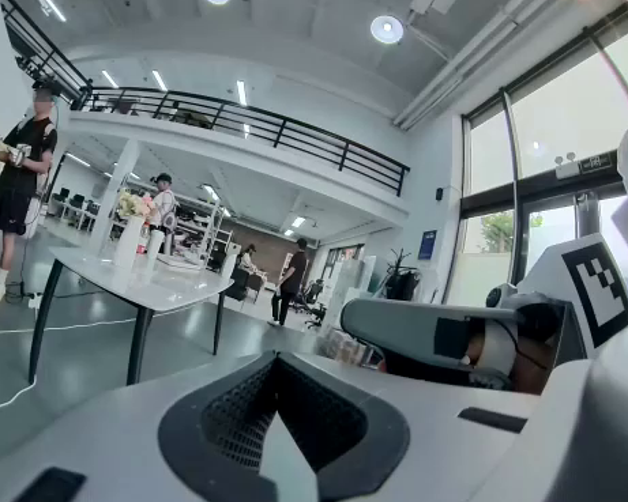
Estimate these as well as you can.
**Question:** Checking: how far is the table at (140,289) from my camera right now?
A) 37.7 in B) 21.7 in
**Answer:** B)

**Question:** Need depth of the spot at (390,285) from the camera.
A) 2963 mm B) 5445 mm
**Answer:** A)

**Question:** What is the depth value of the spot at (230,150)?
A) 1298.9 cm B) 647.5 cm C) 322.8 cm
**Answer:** C)

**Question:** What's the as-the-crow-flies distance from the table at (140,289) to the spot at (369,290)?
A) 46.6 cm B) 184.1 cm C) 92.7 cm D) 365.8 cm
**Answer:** D)

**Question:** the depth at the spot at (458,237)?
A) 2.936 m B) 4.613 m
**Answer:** A)

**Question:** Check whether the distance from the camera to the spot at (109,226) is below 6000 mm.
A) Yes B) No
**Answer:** A)

